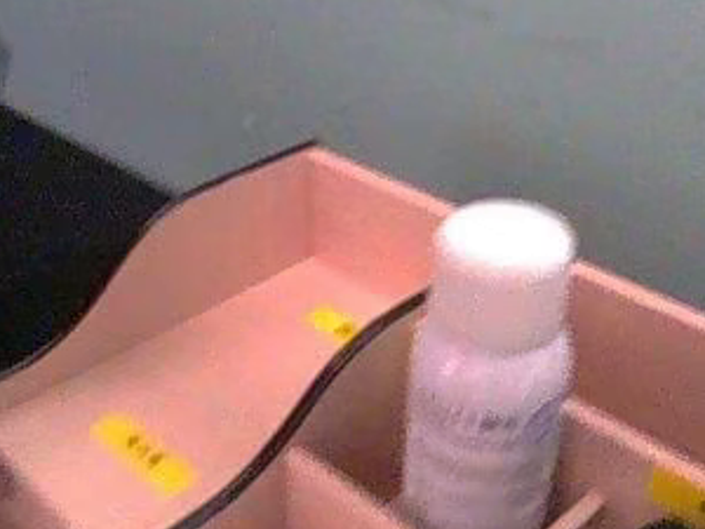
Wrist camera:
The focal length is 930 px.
- depth of the point at (581, 492): 28.6 cm.
- depth at the point at (442, 407): 24.7 cm.
- distance the point at (269, 264) to the point at (544, 81): 14.6 cm.
- the point at (544, 81) depth: 42.5 cm.
- the point at (680, 264) range from camera: 41.1 cm.
- closer one (the point at (356, 219), the point at (332, 3)): The point at (356, 219).
- measured depth of the point at (269, 264): 41.7 cm.
- Euclidean distance the point at (356, 219) to the point at (680, 264): 14.3 cm.
